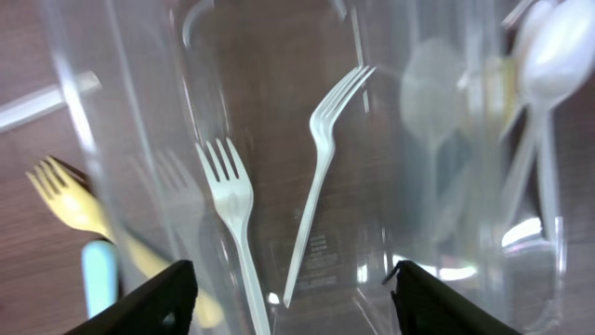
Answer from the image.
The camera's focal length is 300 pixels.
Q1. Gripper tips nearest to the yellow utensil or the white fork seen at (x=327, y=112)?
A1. The white fork.

